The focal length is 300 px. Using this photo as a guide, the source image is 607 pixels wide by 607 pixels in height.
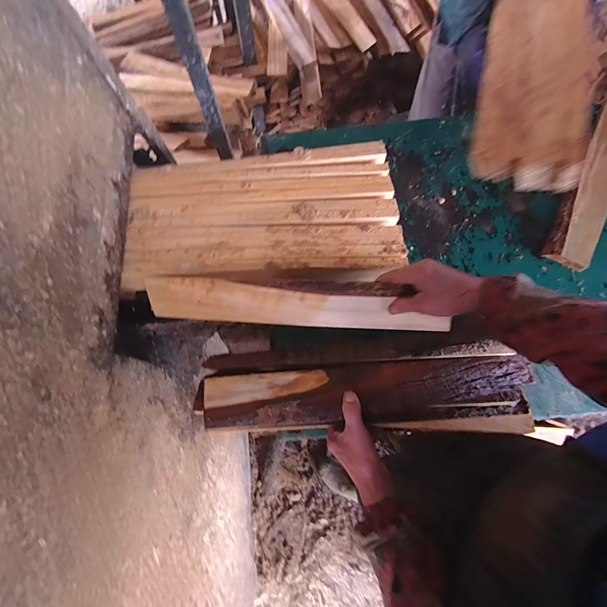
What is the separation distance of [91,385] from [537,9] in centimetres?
102.5

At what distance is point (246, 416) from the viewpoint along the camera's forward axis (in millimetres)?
437

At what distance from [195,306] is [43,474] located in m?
0.27

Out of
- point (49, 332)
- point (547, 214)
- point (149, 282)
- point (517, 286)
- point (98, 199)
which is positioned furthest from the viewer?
point (547, 214)

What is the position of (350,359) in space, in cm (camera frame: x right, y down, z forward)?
(7.4, 8.8, 47.7)

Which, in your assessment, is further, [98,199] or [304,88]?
[304,88]

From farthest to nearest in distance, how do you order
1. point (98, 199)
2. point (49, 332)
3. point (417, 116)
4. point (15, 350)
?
point (417, 116) → point (98, 199) → point (49, 332) → point (15, 350)

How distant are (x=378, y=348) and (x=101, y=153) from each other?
52.6cm

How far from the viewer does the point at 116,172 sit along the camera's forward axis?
0.49 metres

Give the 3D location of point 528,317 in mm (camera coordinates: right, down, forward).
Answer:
(272, 17, 367)

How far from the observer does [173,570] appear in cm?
52.8

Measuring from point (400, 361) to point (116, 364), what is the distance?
1.378 ft

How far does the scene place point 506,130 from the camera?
1.873ft

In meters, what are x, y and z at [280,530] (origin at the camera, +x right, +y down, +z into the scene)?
(-0.087, 0.842, 1.128)

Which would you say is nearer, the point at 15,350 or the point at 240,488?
the point at 15,350

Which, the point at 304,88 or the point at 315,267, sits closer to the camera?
the point at 315,267

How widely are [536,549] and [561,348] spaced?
22.2cm

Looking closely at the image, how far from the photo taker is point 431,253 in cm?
61.7

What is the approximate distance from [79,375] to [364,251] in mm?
446

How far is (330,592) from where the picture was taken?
1.11 meters

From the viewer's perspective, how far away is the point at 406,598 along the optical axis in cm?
32.8

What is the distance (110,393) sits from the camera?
16.39 inches

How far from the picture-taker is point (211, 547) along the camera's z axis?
2.350ft
